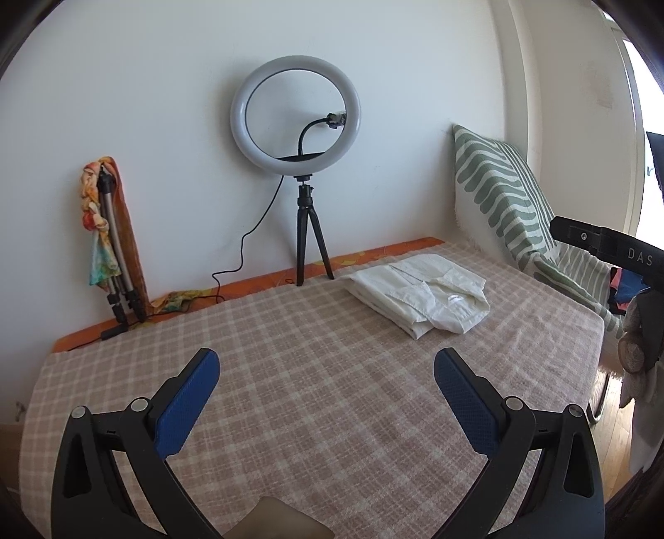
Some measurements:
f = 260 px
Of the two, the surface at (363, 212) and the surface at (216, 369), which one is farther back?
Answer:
The surface at (363, 212)
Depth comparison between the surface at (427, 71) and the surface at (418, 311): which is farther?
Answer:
The surface at (427, 71)
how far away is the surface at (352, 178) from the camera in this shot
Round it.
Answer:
Roughly 23 in
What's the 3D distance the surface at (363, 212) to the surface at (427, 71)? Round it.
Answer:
Roughly 21 in
